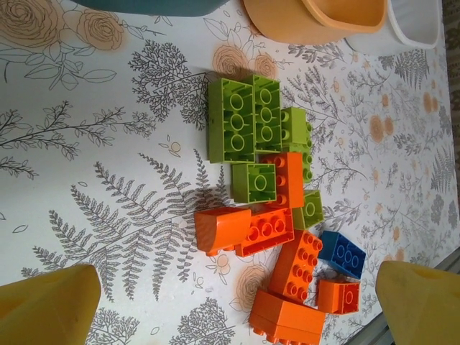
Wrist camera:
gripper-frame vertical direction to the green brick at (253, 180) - down
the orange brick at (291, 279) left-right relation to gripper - right
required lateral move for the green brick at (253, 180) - right
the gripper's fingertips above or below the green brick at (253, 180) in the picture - below
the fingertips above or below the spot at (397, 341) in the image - above
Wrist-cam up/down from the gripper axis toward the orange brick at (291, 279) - down
